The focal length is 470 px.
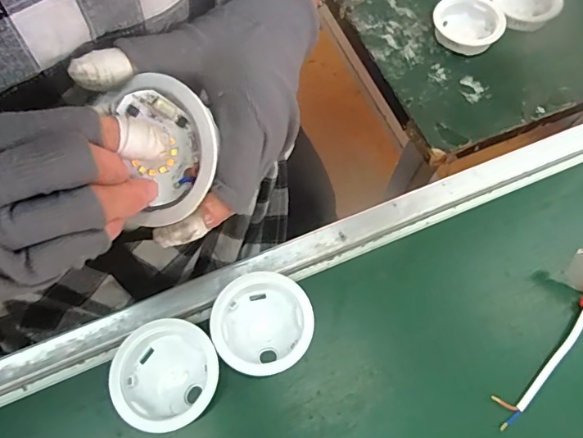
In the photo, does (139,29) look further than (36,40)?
Yes

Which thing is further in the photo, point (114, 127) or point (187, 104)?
point (187, 104)

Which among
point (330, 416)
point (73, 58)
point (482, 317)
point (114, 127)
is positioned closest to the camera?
point (114, 127)

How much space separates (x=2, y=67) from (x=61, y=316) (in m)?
0.289

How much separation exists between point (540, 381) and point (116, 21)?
14.21 inches

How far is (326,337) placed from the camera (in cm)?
35.1

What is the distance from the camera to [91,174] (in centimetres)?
16.6

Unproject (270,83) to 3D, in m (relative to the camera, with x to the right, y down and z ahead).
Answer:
(-0.011, -0.069, 0.236)

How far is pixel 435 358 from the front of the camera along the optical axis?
0.352m

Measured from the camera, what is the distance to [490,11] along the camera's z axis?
501mm

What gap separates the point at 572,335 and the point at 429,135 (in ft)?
0.707

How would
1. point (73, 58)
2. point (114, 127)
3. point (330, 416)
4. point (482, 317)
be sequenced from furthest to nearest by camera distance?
point (482, 317) → point (330, 416) → point (73, 58) → point (114, 127)

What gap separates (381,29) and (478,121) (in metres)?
0.149

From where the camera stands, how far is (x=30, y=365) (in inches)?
12.96

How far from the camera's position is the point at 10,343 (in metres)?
0.425

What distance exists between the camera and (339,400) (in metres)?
0.336

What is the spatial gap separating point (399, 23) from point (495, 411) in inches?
15.72

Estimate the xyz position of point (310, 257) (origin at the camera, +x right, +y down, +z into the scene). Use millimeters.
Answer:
(15, 31, 373)

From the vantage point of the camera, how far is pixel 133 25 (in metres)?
0.220

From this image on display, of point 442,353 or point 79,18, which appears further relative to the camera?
point 442,353

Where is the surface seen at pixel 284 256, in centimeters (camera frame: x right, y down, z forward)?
(-0.6, 3.0, 37.3)

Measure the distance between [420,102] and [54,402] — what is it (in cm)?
41.9

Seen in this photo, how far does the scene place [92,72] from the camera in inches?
8.21
